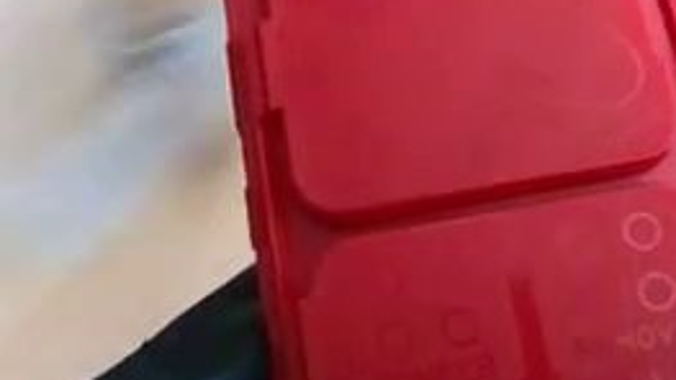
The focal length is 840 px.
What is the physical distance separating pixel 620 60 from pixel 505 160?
0.016m

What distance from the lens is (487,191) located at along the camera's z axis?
8.1cm

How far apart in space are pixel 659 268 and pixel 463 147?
0.072ft

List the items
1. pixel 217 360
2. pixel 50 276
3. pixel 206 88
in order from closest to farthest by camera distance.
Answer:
pixel 217 360, pixel 50 276, pixel 206 88

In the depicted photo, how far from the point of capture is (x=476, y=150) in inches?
3.22

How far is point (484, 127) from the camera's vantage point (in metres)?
0.082

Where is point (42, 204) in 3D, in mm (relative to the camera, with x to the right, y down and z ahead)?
(-114, 5, 338)

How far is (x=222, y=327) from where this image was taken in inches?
3.26

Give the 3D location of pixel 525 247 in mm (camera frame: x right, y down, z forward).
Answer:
(18, 5, 80)

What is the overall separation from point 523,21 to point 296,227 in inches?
1.22

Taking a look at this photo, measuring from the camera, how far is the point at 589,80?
82mm

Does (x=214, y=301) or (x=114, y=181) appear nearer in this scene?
(x=214, y=301)

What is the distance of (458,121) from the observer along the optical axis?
8.3 centimetres

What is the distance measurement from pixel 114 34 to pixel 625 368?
1.105ft

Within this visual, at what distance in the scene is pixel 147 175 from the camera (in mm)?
347

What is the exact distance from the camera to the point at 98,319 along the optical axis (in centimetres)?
32.0

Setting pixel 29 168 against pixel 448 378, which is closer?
pixel 448 378

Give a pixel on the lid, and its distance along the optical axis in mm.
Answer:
(474, 119), 83 mm
